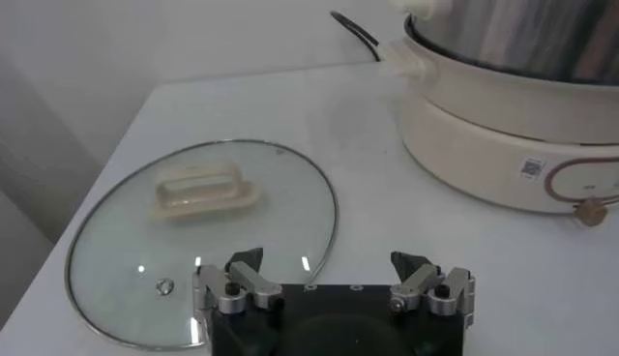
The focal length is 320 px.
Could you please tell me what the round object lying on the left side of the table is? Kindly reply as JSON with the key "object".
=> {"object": "glass lid"}
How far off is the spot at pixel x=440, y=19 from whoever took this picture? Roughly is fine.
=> 29 cm
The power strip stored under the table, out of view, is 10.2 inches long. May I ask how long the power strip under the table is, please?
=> 10.2 inches
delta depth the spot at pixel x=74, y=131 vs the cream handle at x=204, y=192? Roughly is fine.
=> 34 cm
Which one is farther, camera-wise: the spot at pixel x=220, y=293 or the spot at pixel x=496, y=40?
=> the spot at pixel x=496, y=40
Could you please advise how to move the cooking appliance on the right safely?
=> Let it cool, unplug it, keep it level.
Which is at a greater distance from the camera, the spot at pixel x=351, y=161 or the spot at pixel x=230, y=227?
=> the spot at pixel x=351, y=161
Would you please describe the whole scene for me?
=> A white tabletop holds a round clear glass lid with a cream handle on the left and a cream cooking appliance with a shiny metal pot section on the right. A dark gripper with two metal-jointed fingers reaches in from the bottom edge. Behind the table is a plain, pale wall.
